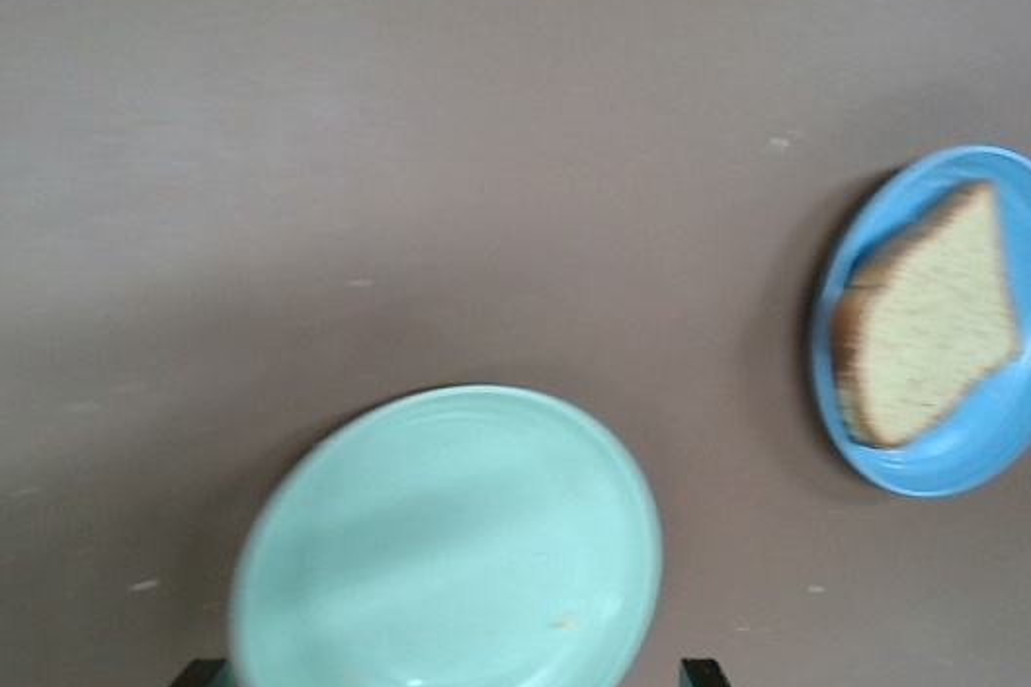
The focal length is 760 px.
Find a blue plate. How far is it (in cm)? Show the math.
Location: (996, 420)
Edges: (871, 478), (1030, 160)
Size in pixels = √((1030 − 871)² + (478 − 160)²) = 356 px
Actual size ≈ 19.3 cm
Distance from the camera = focal length × actual size / size in pixels = 760 × 19.3 / 356 = 41.2 cm
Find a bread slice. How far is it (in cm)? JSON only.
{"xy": [922, 326], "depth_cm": 38.7}
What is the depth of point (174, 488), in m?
0.308
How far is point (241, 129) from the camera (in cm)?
29.0
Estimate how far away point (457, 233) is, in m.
0.330
